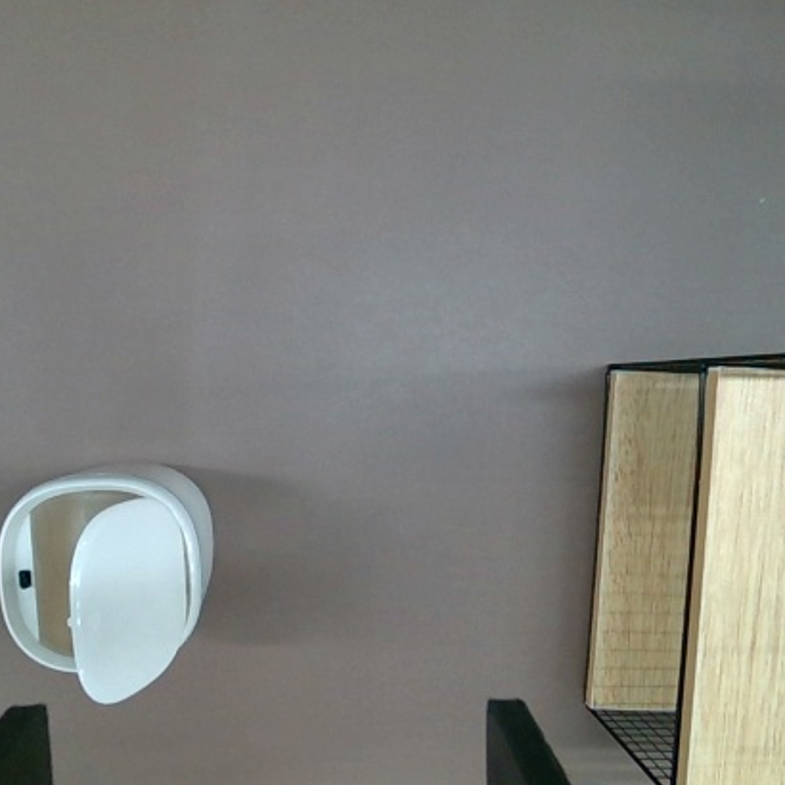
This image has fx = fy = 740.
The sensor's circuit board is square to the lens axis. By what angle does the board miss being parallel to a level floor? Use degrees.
7 deg.

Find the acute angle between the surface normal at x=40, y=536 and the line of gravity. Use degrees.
34 deg.

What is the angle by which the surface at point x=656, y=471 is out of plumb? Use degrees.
88 deg.

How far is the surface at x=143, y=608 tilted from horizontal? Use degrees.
7 deg.

